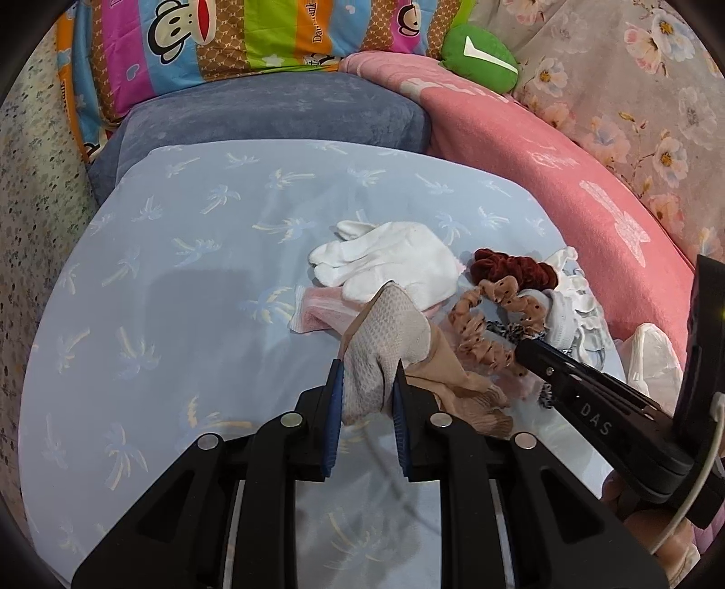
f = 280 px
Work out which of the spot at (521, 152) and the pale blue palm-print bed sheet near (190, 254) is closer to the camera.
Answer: That's the pale blue palm-print bed sheet near (190, 254).
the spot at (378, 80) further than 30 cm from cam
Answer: yes
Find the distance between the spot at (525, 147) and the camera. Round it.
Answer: Looks like 44 cm.
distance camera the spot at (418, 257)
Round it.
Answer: The camera is 22 cm from the spot at (418, 257).
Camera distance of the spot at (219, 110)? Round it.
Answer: I'd estimate 38 cm.
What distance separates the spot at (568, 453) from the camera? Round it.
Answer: Roughly 17 cm from the viewpoint.
